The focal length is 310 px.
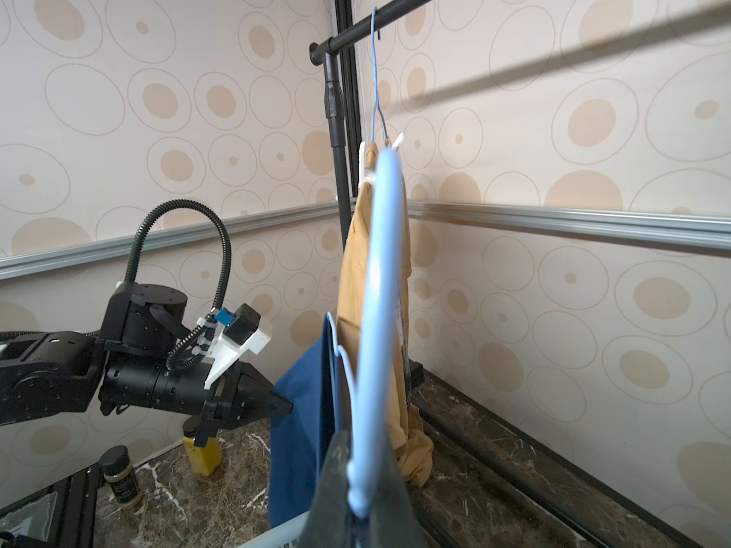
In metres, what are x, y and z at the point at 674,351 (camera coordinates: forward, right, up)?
(0.439, 0.437, -0.102)

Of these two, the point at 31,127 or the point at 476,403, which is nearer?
the point at 31,127

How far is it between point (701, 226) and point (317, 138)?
0.730 meters

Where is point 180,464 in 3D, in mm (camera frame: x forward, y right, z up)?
(625, -381, -365)

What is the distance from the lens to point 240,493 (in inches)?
22.04

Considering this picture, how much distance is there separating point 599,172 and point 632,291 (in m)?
0.172

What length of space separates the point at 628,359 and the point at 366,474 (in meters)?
0.595

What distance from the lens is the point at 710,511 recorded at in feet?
1.477

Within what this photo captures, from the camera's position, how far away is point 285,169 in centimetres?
76.0

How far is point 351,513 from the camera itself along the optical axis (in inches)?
2.66

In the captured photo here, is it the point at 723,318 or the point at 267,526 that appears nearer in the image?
the point at 723,318

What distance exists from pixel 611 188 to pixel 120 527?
93.6cm

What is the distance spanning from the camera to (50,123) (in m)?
0.498

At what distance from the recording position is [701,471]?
1.471 ft

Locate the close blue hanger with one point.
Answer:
(379,284)

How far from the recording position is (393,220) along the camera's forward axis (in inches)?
2.37

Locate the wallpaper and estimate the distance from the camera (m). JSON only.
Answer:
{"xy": [589, 142], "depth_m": 0.446}

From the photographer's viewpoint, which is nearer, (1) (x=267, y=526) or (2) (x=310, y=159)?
(1) (x=267, y=526)

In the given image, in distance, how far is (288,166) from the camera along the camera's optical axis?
761 mm
